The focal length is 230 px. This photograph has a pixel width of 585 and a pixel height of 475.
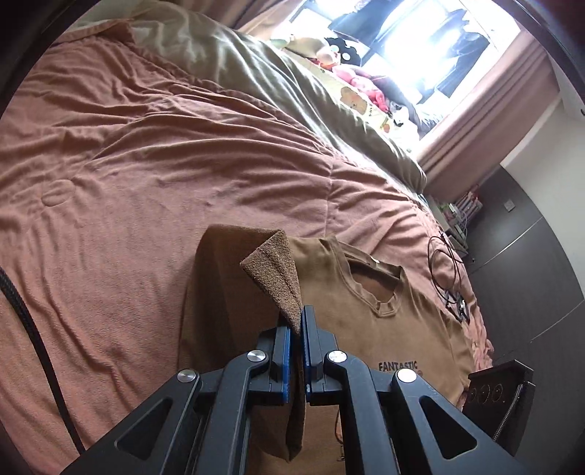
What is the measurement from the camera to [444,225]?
1.266 meters

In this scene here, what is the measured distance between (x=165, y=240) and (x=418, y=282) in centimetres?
51.2

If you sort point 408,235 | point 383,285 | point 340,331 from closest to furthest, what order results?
point 340,331 → point 383,285 → point 408,235

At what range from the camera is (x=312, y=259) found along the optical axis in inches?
11.93

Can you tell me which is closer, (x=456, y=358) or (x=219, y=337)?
(x=219, y=337)

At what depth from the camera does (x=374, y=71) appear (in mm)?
1123

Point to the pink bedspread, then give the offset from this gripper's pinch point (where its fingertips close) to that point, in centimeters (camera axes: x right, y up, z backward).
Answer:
[146,164], offset (-20.5, 16.0, -11.7)

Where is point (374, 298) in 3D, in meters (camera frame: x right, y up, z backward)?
(0.127, -0.070, -0.329)

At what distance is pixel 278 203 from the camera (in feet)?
1.141

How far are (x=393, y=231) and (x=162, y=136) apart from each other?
20.10 inches

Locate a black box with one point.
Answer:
[501, 398]

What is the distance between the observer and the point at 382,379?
0.066 metres

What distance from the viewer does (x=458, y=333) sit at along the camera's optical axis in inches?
17.61

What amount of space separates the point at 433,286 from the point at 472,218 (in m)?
1.403

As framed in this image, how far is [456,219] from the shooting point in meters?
1.237

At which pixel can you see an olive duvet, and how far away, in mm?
(293, 92), 559 mm

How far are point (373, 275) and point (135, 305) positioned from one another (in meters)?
0.353

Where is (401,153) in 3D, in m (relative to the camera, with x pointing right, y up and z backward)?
(0.470, 0.434, -0.824)

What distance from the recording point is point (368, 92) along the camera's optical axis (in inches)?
42.58

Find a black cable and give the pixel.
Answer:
[446,262]

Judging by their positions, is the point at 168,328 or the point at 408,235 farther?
the point at 408,235

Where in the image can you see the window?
(420, 46)
